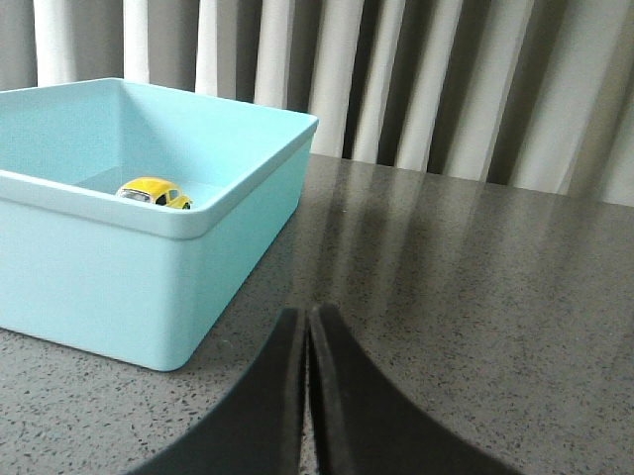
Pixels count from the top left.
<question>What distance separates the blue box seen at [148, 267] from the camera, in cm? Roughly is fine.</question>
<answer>Around 24cm.</answer>
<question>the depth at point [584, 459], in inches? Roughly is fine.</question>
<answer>Point [584, 459] sits about 10in away.</answer>
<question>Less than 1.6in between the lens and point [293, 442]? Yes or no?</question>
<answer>No</answer>
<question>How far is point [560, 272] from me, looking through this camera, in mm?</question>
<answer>The depth is 479mm.</answer>
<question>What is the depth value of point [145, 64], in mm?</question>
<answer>That's 755mm.</answer>
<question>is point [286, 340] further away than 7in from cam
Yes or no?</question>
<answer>No</answer>
